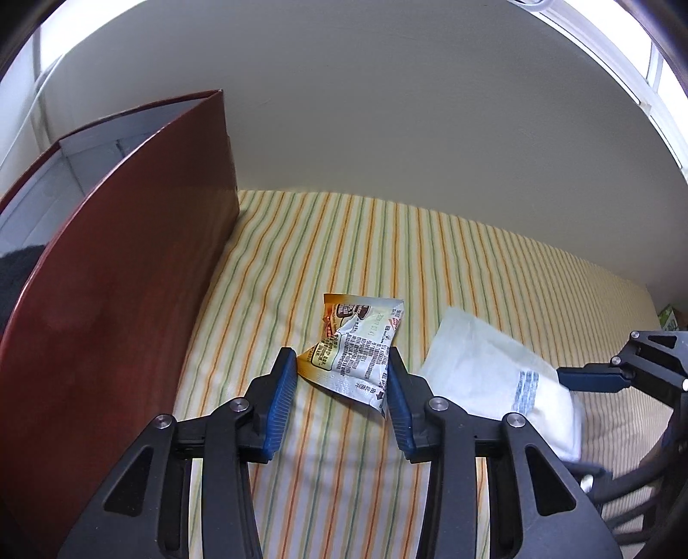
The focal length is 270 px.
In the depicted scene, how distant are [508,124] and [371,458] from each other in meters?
0.24

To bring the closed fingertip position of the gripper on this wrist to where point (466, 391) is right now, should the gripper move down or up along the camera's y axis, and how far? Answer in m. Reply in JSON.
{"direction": "down", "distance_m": 0.026}

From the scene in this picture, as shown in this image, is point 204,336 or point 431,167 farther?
point 431,167

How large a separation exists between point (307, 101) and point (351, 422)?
20.7cm

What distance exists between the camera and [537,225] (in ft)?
0.69

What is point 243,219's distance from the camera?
20.2cm

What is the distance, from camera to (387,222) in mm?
209

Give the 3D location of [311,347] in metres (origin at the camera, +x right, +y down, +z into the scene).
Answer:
(-0.015, 0.033, 0.143)

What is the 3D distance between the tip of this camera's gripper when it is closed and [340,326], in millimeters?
17

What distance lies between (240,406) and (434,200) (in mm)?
216

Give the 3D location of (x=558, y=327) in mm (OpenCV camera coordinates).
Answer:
(184, 34, 165)

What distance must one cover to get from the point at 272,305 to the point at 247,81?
0.543ft

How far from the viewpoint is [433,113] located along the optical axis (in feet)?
0.50

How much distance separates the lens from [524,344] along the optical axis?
15.2cm

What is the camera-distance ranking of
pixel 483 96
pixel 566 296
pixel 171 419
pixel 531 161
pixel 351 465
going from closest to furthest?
1. pixel 171 419
2. pixel 351 465
3. pixel 483 96
4. pixel 531 161
5. pixel 566 296

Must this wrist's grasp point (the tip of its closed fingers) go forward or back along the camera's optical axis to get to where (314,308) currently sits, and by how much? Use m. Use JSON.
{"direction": "forward", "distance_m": 0.028}

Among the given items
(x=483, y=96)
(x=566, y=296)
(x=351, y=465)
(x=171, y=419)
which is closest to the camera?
(x=171, y=419)

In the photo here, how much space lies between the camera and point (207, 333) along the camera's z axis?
143 mm

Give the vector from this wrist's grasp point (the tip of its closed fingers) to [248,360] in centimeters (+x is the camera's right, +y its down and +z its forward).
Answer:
(-4.9, 0.6, 0.5)

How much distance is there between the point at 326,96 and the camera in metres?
0.15

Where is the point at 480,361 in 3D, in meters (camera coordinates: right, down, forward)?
(0.085, 0.045, 0.140)

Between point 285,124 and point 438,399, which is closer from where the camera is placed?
point 438,399

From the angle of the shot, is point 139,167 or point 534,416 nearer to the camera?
point 139,167

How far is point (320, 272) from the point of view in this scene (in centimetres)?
17.4

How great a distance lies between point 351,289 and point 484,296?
3.93 inches

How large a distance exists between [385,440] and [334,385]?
0.04 metres

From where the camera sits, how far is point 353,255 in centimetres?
18.5
